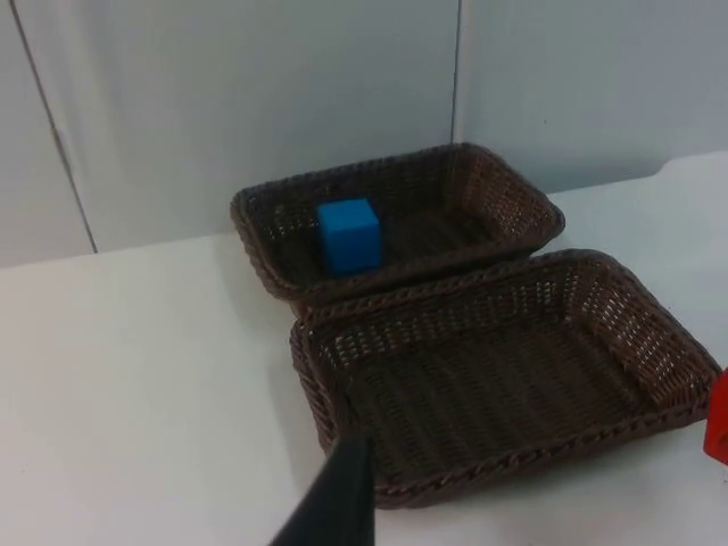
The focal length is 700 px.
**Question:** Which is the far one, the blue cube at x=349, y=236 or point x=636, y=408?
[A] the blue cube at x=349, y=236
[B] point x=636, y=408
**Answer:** A

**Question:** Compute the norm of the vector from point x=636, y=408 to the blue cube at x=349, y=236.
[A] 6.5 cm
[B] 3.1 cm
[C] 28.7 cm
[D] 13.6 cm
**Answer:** C

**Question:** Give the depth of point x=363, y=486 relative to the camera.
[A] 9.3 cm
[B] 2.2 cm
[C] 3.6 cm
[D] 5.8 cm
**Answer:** A

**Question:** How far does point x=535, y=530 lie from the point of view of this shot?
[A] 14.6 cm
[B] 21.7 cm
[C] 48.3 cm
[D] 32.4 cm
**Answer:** C

